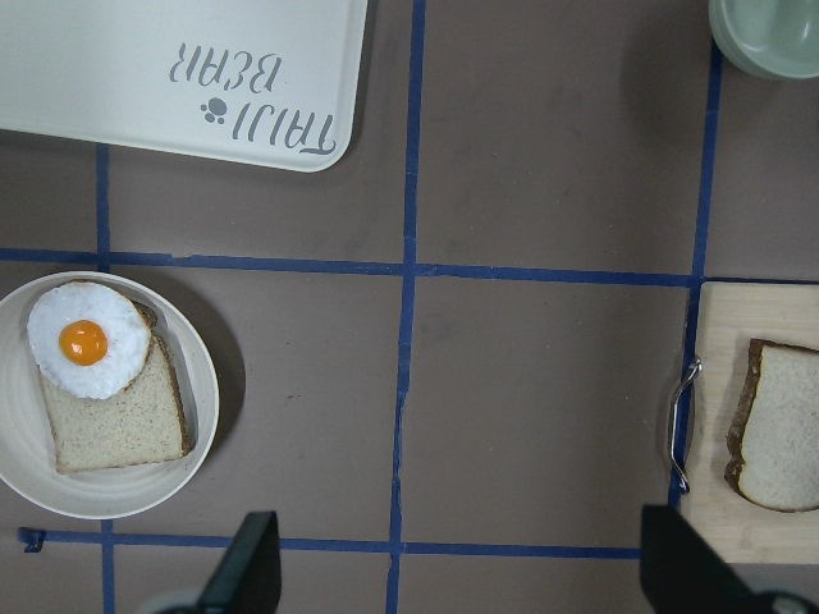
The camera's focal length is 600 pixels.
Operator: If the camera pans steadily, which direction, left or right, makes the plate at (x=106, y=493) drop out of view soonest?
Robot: right
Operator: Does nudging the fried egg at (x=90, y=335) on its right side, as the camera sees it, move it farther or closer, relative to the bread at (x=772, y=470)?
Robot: farther
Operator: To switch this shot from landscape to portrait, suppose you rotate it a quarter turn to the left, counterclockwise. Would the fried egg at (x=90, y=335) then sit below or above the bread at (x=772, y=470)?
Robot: below
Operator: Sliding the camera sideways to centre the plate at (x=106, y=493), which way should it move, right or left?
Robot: left
